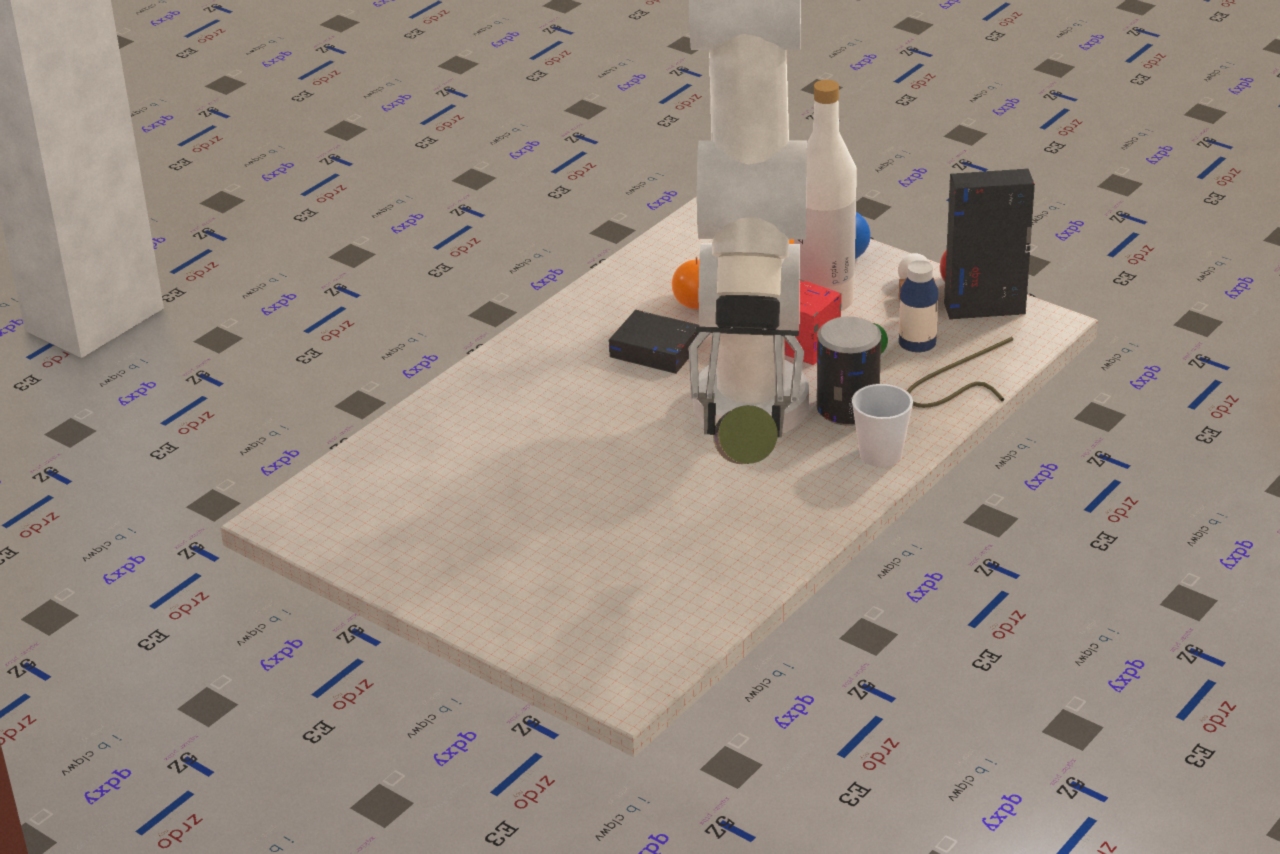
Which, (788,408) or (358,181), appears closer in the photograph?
(788,408)

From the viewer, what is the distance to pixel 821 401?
290.3cm

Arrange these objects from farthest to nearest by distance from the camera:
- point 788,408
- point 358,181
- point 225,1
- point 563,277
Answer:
point 225,1 → point 358,181 → point 563,277 → point 788,408

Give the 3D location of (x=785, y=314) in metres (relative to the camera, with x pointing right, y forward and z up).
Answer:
(0.165, 2.797, 0.127)

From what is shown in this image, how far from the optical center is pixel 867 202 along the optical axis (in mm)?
4743

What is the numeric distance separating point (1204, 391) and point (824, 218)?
1.400 m

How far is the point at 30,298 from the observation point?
4397mm

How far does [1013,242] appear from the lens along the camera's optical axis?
3.022m

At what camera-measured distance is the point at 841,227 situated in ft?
9.951

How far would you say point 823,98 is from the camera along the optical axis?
116.17 inches

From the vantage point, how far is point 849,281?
3091 mm

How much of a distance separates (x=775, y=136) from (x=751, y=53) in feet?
0.297

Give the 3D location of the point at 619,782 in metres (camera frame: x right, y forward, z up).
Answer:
(-0.029, 3.471, -0.499)

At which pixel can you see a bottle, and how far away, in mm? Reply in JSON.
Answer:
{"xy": [745, 435], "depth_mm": 2513}

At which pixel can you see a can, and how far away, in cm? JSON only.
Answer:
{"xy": [845, 365], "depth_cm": 285.1}

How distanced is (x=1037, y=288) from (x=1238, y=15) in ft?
3.974

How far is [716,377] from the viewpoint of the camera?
293.3 cm

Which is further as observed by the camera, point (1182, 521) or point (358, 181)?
point (358, 181)

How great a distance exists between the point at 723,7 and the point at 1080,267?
84.18 inches
